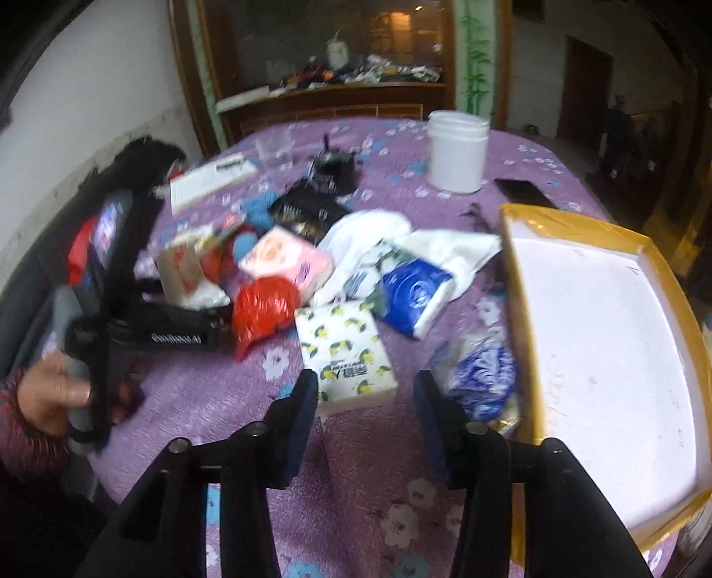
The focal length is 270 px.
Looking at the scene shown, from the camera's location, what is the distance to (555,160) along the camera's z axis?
0.45 metres

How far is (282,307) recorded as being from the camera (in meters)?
0.19

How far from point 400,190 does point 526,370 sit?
281 millimetres

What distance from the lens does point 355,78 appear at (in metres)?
0.92

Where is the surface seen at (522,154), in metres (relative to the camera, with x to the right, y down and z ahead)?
(0.350, -0.326, 0.453)

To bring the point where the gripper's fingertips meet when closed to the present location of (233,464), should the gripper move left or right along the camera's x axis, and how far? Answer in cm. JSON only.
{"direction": "left", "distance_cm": 3.5}

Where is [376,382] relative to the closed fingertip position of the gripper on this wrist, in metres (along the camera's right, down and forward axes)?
(0.008, 0.010, 0.030)

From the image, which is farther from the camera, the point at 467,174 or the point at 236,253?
the point at 467,174

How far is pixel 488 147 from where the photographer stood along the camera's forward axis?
46.6 cm

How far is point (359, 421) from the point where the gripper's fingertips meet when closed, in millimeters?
47

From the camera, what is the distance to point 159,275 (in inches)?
7.97

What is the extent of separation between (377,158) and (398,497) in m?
0.47

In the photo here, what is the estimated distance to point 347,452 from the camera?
14.6 cm

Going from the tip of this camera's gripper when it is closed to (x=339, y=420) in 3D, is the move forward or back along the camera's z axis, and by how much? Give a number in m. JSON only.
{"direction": "forward", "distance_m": 0.031}

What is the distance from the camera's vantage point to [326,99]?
98.4 centimetres

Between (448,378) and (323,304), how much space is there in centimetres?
11.3

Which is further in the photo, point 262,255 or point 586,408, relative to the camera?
point 262,255

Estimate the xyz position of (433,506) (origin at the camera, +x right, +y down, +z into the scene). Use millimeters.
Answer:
(40, 114, 119)

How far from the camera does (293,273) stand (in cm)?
21.8

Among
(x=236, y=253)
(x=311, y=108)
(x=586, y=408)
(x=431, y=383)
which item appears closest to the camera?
(x=431, y=383)

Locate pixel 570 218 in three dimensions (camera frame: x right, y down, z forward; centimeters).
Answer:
(22.8, -9.2, 22.3)

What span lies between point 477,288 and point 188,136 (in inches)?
74.58

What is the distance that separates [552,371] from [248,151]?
706 mm

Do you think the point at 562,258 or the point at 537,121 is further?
the point at 537,121

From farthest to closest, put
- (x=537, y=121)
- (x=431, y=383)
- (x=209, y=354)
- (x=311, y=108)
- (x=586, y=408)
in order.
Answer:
(x=537, y=121) > (x=311, y=108) > (x=209, y=354) > (x=586, y=408) > (x=431, y=383)

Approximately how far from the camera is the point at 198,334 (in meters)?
0.15

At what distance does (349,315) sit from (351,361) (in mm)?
36
